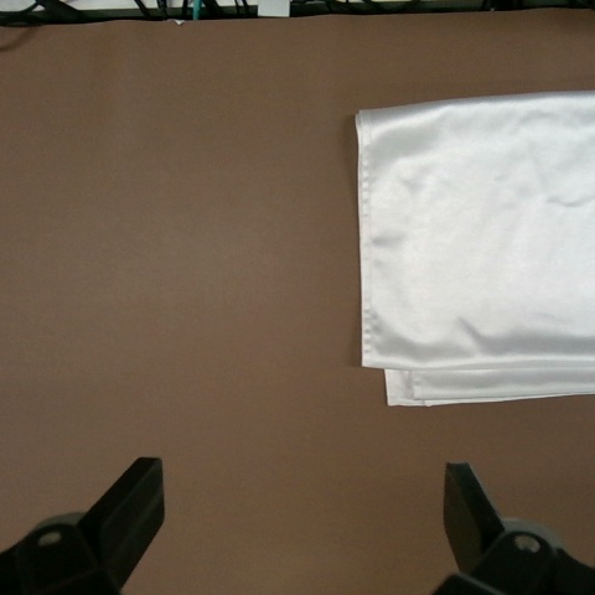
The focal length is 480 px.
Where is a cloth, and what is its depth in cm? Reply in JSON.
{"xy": [544, 229], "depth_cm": 57.5}
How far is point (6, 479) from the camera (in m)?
0.61
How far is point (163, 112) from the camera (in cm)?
59.0
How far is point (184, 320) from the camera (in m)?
0.60
